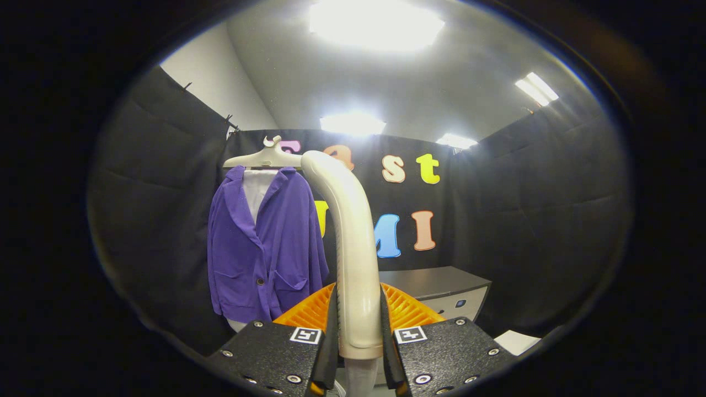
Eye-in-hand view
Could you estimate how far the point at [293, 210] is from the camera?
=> 0.504m.
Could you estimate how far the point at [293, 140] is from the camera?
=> 1.125m.
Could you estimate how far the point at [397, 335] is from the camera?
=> 0.061m.
